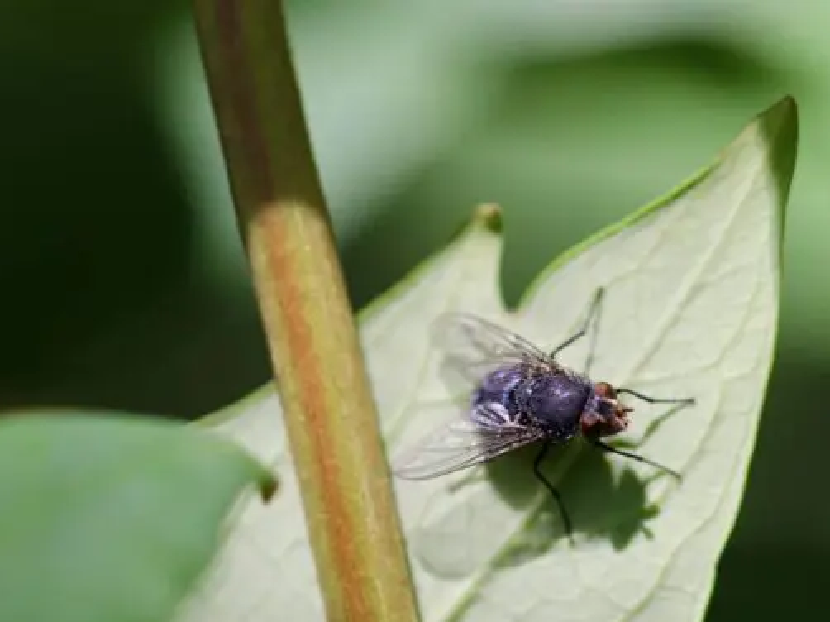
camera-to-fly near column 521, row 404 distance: 0.122m
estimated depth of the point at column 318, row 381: 0.099m
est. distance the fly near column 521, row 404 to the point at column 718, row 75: 0.028m
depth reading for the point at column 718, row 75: 0.141m
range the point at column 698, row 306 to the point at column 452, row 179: 0.041m
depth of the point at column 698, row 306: 0.104m
